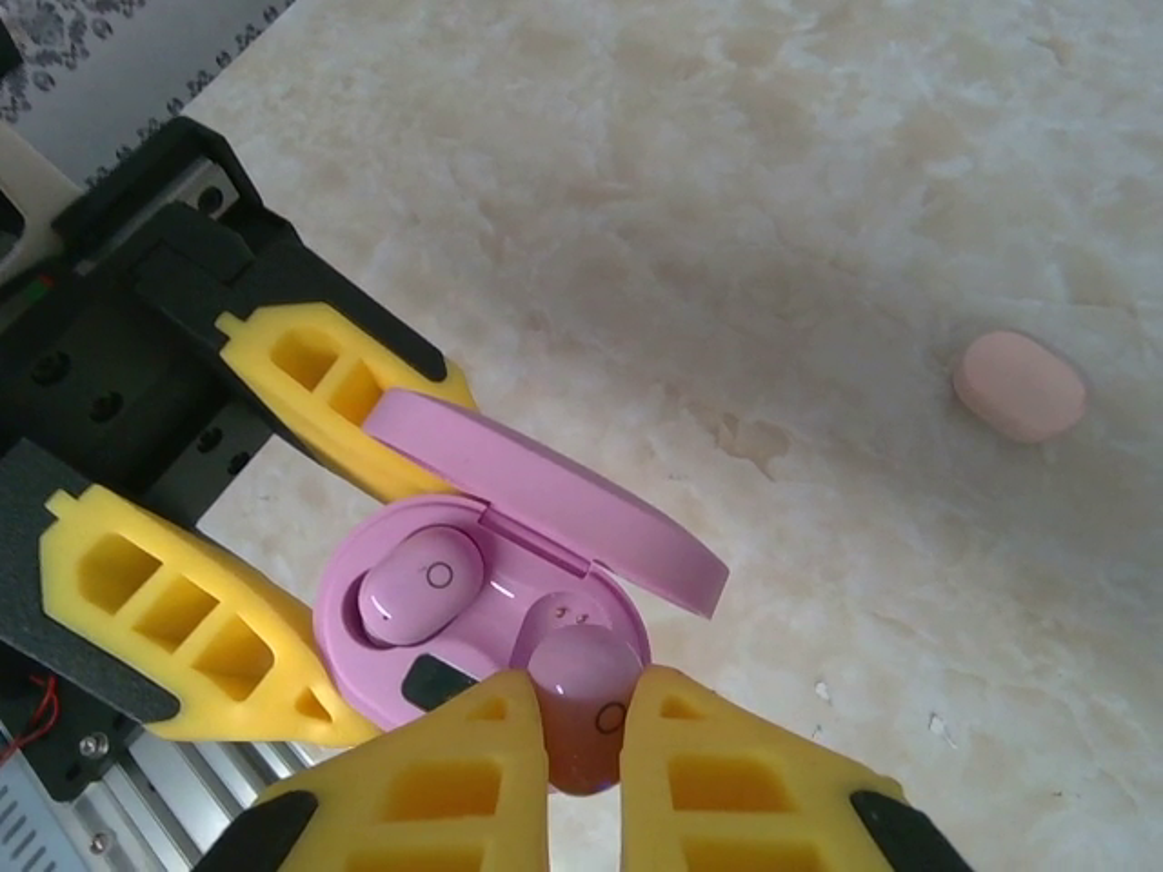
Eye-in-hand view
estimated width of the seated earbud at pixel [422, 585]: 0.6 in
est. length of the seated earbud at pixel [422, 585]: 0.9 in
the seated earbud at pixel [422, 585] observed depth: 4.4 in
